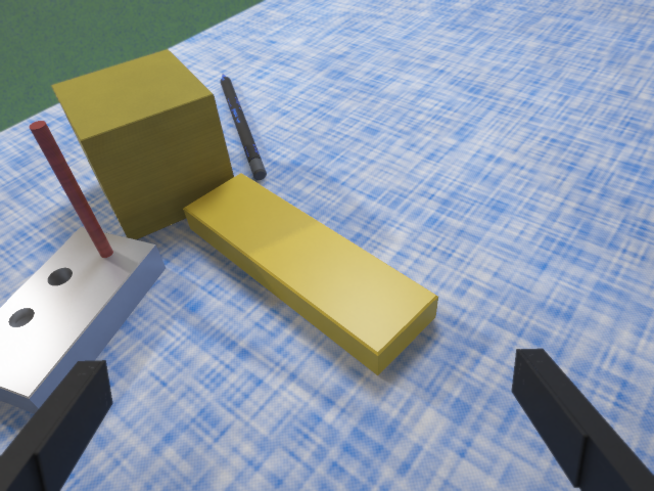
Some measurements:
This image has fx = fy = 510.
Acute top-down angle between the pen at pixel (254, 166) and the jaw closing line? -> 75 deg
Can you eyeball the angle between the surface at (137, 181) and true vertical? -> 0 deg
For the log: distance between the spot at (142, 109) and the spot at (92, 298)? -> 3.2 in
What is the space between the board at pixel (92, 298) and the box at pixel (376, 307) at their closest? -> 0.9 in
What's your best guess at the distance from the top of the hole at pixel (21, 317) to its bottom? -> 0.2 in
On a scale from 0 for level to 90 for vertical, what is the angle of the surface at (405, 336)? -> 89 deg
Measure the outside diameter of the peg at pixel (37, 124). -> 0.2 in
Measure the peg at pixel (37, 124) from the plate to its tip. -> 2.5 in
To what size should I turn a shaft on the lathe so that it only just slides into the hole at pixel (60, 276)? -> 0.4 in
